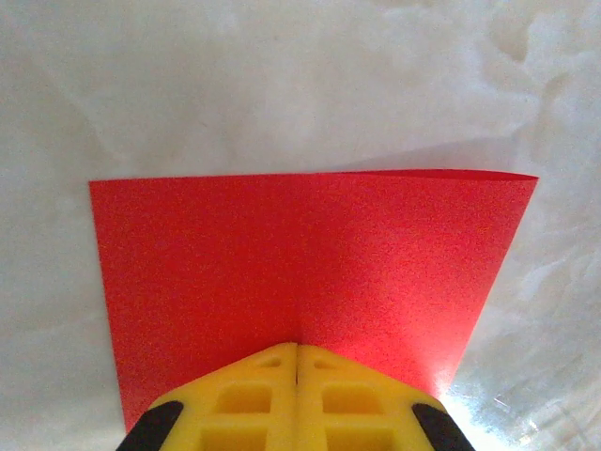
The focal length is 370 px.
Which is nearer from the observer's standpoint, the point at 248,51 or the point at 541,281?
the point at 248,51

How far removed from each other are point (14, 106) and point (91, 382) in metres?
0.05

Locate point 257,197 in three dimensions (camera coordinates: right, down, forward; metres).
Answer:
(-0.007, -0.006, 0.070)

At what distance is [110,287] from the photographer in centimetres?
6.6

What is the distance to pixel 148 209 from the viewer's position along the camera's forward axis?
0.06 m

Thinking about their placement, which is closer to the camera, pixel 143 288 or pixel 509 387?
pixel 143 288

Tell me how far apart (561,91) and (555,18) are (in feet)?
0.06

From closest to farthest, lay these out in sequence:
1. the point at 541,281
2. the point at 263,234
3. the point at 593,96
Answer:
the point at 263,234
the point at 593,96
the point at 541,281

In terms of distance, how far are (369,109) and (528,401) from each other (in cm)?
17.4

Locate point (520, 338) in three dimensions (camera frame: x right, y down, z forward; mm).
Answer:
(88, 43, 142)

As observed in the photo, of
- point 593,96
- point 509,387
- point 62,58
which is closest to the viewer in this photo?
point 62,58

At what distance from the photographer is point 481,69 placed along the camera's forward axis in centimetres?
8.0

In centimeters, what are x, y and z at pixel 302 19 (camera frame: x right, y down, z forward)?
(0.1, -3.5, 6.1)

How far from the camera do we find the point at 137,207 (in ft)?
0.20

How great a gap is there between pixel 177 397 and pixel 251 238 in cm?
3.2

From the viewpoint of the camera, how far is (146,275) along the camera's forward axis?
6.8 centimetres

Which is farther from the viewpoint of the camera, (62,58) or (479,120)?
(479,120)

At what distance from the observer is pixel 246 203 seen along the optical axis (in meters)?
0.07

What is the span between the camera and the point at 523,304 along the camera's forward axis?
0.13m

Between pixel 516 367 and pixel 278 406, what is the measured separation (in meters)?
0.13

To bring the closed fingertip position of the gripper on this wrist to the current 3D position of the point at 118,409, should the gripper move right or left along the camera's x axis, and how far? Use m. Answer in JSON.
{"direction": "left", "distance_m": 0.039}

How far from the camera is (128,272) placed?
0.07 m

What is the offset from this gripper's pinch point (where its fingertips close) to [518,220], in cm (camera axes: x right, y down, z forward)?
(6.2, -3.7, 0.9)

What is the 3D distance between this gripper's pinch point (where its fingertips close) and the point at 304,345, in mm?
8

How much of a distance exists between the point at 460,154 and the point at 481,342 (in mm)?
77

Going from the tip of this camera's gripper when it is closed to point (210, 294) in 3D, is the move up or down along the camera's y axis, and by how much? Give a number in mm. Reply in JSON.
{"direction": "up", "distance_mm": 21}

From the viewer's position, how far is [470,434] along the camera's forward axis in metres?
0.16
